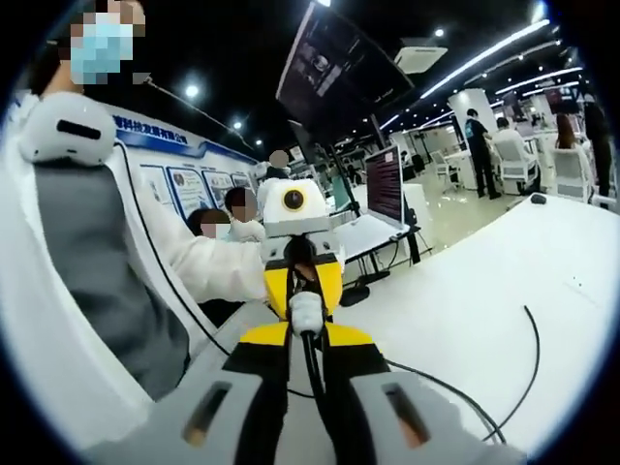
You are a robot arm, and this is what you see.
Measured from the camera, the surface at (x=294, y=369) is 30.0 cm away.
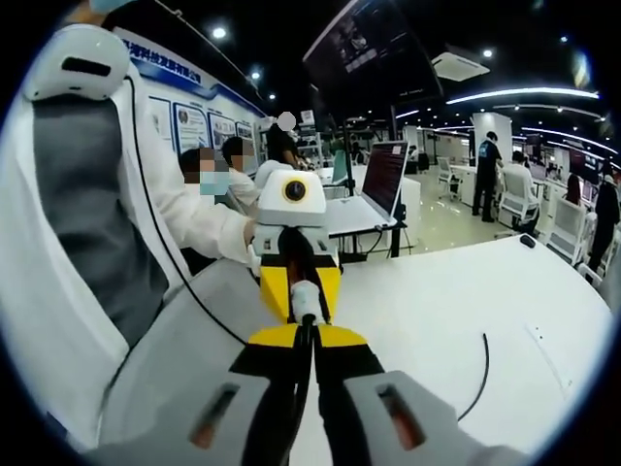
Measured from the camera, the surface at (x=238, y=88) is 317.4 cm away.
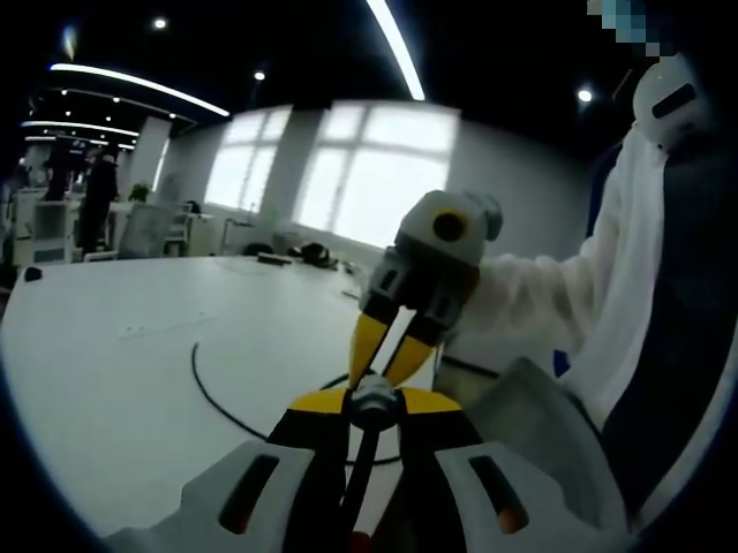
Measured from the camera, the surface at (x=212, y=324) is 53.0 cm away.
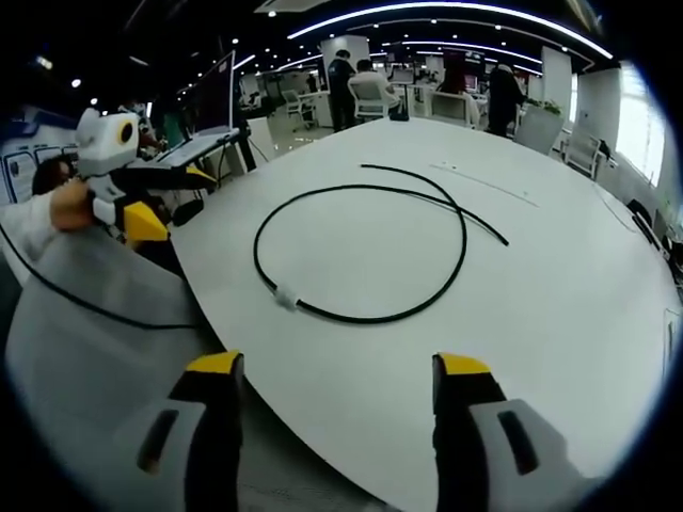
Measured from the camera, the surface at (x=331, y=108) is 324.9 cm away.
